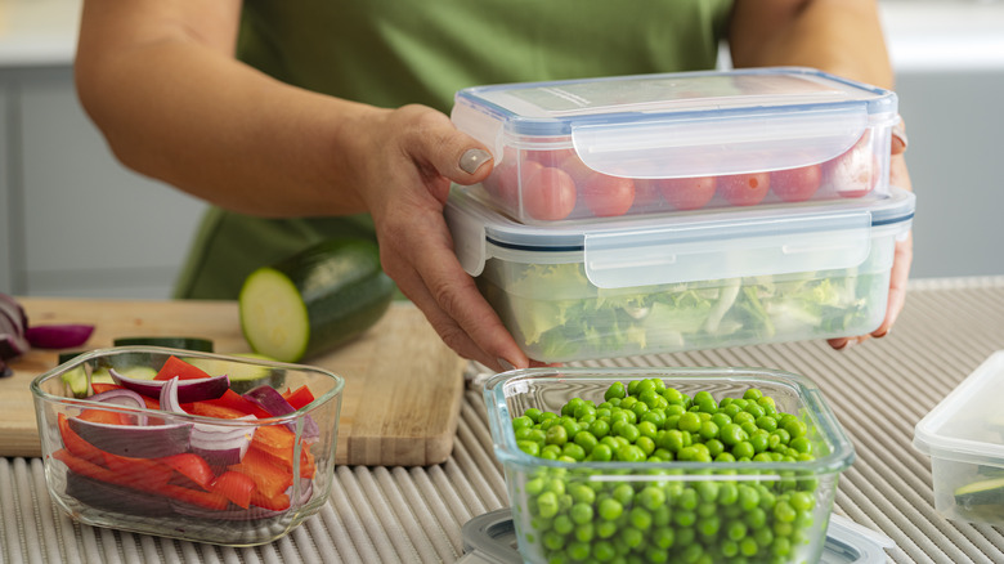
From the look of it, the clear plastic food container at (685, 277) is 715 mm from the camera.
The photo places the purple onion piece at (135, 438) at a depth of 661 mm.
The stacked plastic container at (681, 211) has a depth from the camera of 718 mm.
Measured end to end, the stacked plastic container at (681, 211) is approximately 198 mm.
